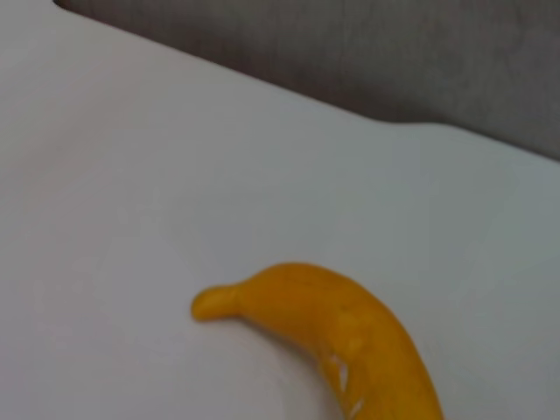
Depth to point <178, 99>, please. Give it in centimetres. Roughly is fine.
Roughly 42 centimetres from the viewpoint.
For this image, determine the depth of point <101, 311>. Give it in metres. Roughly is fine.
Approximately 0.28 metres.
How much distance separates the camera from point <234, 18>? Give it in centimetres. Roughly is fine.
Its depth is about 45 centimetres.
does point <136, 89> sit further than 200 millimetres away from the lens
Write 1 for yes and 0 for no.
1
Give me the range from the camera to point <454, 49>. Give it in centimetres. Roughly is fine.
I'd estimate 38 centimetres.
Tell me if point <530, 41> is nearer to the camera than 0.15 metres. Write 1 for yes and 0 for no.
0
